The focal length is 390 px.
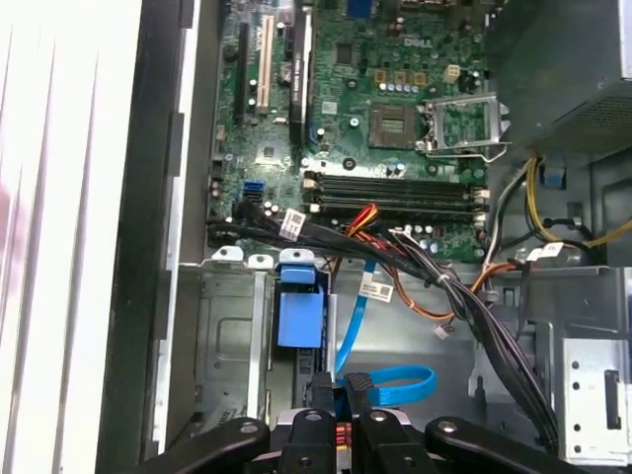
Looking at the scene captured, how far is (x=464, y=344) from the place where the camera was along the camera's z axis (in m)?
0.351

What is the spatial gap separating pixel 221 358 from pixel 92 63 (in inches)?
11.67

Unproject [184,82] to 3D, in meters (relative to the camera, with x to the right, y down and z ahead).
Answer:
(-0.064, -0.078, 0.191)

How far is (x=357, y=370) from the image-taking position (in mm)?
344

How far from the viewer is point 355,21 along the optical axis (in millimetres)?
362

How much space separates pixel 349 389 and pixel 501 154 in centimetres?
27.3

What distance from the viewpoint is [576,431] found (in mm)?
190

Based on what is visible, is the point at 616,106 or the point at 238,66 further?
the point at 238,66

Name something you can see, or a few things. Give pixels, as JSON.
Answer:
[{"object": "blue flat disk wire", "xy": [388, 384]}]

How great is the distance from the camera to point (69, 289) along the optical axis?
33.9 centimetres

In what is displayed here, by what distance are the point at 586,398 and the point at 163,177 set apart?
23.1 cm

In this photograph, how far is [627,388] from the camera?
19.3cm

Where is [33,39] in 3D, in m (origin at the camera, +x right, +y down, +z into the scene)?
(-0.261, -0.188, 0.361)

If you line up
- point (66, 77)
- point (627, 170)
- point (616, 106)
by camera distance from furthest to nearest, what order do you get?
1. point (66, 77)
2. point (627, 170)
3. point (616, 106)

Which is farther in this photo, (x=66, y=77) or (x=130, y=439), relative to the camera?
(x=66, y=77)

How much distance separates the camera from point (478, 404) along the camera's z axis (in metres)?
0.343

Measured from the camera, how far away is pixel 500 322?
0.856 feet

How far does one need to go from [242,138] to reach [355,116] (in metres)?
0.102
